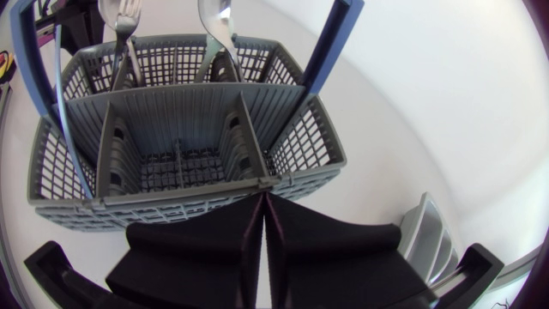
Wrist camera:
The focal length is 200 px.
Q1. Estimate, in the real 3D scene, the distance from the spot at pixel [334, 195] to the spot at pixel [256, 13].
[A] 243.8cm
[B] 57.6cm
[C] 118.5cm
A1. B

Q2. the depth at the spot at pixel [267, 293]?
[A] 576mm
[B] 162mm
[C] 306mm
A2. B

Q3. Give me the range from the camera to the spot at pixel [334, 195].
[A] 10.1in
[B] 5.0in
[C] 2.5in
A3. A

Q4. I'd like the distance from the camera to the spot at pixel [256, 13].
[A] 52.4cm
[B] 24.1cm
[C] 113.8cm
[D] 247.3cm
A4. A

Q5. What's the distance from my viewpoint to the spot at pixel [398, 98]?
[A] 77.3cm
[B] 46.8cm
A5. B

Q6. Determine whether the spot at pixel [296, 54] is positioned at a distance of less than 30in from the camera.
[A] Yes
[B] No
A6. A

